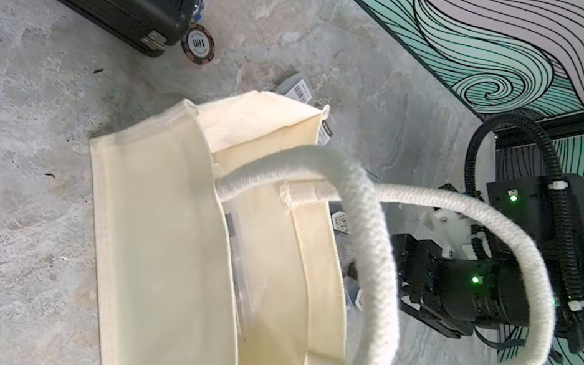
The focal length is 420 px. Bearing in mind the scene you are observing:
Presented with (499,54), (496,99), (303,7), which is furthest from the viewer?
(496,99)

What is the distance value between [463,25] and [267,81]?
413mm

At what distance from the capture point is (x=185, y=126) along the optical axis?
24.6 cm

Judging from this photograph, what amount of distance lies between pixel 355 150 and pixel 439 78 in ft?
1.164

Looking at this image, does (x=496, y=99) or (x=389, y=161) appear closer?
(x=389, y=161)

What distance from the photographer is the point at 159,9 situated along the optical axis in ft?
1.067

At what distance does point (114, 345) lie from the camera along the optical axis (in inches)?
12.45

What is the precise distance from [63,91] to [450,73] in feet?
2.388

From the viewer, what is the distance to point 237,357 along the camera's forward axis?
221 millimetres

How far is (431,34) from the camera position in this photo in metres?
0.766

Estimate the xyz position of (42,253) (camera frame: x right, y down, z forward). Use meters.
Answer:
(-0.187, 0.050, 0.286)

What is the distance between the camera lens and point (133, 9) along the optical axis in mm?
318

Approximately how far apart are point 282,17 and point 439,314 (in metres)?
0.363

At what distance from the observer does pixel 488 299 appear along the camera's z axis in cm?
42.4

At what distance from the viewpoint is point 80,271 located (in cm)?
30.5

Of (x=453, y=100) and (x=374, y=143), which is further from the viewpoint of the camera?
(x=453, y=100)

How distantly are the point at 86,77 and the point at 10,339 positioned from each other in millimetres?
198

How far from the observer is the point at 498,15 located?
0.723 m

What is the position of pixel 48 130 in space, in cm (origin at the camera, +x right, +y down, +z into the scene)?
(-19.1, -3.8, 29.9)

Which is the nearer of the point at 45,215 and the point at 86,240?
the point at 45,215

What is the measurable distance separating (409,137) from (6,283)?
60.6 centimetres

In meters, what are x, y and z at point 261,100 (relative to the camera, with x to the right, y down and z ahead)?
(-0.023, -0.052, 0.282)

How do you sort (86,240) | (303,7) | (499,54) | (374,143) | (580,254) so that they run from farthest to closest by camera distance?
(499,54), (374,143), (303,7), (580,254), (86,240)
